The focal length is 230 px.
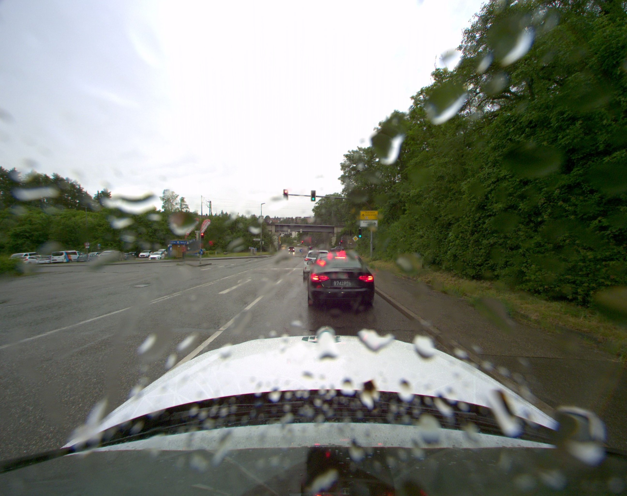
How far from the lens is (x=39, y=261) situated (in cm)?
3583

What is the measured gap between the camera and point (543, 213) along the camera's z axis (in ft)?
17.7

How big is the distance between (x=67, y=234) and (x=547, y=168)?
74691 millimetres

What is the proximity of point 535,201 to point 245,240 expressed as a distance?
200ft

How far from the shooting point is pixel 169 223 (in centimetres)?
6143

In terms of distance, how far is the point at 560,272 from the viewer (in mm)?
4947

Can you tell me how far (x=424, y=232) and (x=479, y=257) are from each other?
431 cm

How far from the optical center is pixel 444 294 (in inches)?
292

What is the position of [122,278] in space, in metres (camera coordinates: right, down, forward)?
(-11.15, 1.79, 13.39)

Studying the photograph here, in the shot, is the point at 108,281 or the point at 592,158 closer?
the point at 592,158

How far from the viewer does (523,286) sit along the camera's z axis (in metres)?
5.84

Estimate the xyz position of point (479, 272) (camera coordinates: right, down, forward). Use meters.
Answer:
(5.31, 0.83, 7.72)

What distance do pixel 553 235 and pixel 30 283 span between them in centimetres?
2312

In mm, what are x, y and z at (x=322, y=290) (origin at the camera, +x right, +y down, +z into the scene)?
(118, 1050, 5641)

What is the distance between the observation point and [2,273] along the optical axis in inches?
643

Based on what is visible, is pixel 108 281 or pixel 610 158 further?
pixel 108 281

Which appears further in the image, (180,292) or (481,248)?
(180,292)

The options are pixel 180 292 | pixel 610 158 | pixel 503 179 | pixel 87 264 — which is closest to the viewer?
pixel 610 158

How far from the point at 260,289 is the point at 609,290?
868cm

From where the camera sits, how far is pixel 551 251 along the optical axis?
5.20 metres

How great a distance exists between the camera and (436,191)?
10823mm

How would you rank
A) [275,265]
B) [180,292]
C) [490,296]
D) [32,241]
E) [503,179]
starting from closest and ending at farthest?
[490,296], [503,179], [180,292], [275,265], [32,241]

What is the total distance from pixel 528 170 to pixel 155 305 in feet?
33.8
